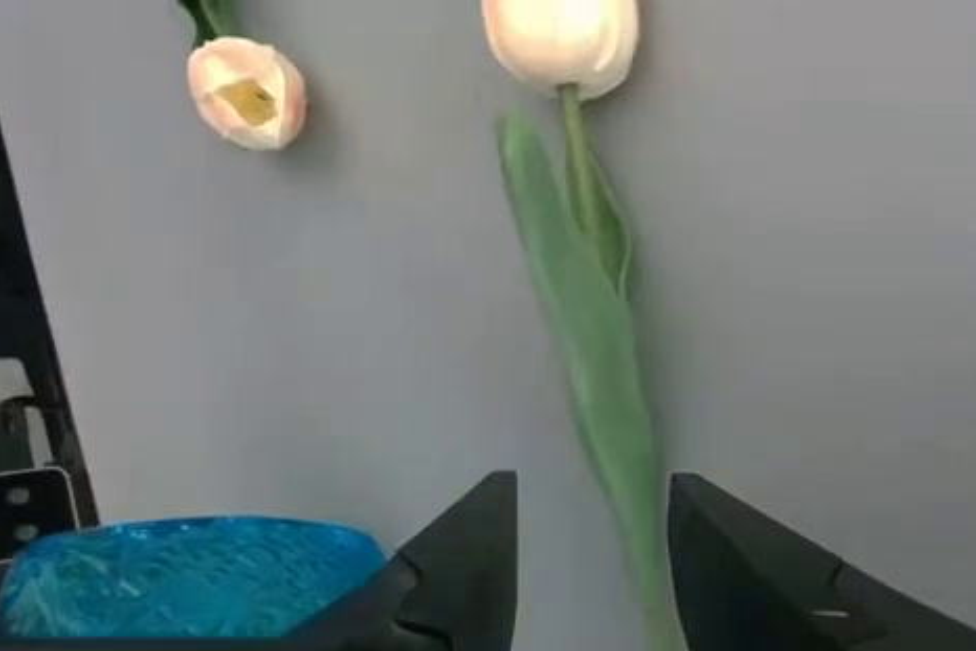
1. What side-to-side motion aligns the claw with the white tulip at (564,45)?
left by 0.004 m
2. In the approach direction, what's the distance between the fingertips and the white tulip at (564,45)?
0.061 m
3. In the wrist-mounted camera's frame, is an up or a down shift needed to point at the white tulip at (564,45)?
up
